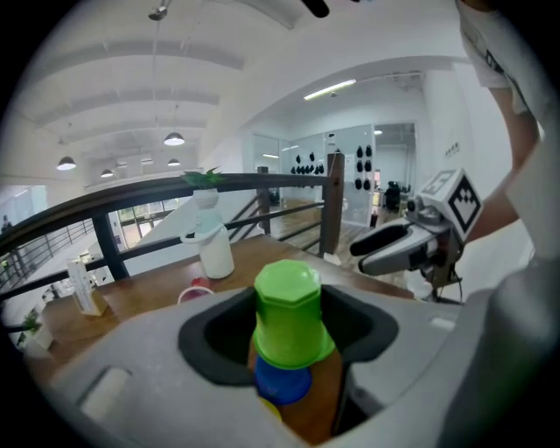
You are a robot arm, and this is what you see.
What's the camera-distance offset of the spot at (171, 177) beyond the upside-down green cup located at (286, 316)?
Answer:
Just about 0.280 meters.
